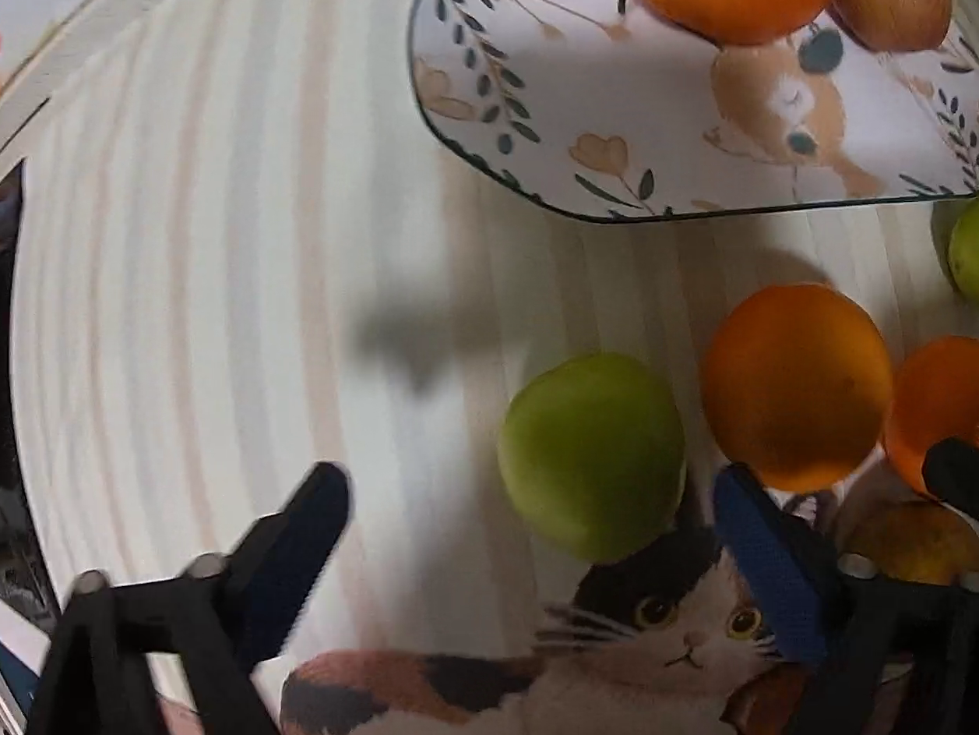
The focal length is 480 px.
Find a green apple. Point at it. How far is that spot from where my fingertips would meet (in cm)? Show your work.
Where the fingertips would meet: pixel (527, 454), depth ≈ 13.1 cm
Green apple: pixel (593, 456), depth ≈ 11.5 cm
Ahead = object depth - fingertip depth = 11.5 - 13.1 = -1.6 cm
Right of the fingertips ≈ 1.6 cm
Down from the fingertips ≈ -0.3 cm
Straight-line distance = √(ahead² + right² + down²) = √((-1.6)² + 1.6² + (-0.3)²) = 2.3 cm
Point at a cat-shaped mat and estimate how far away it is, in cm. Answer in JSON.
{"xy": [565, 682], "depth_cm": 14.9}
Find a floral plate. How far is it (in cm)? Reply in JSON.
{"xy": [511, 58], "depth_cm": 16.0}
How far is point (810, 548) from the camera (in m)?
0.070
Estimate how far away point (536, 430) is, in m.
0.120
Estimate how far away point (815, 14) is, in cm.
11.8
